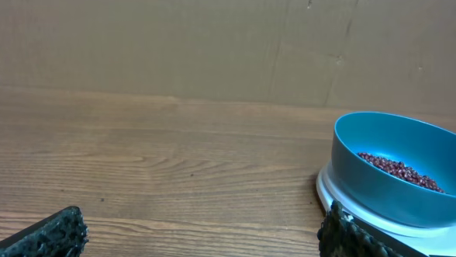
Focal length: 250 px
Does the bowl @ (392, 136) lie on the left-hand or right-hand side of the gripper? Right, as far as I can tell.
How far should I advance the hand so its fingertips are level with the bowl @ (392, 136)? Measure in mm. Estimated 248 mm.
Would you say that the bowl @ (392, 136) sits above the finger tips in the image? Yes.
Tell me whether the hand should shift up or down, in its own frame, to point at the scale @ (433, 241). Go down.
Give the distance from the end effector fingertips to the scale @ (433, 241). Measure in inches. About 12.1 in straight-line.
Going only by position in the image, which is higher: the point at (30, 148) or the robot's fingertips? In the image, the point at (30, 148) appears higher than the robot's fingertips.
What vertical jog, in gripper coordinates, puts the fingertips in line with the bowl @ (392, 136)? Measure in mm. It's 91 mm down in the gripper's frame.
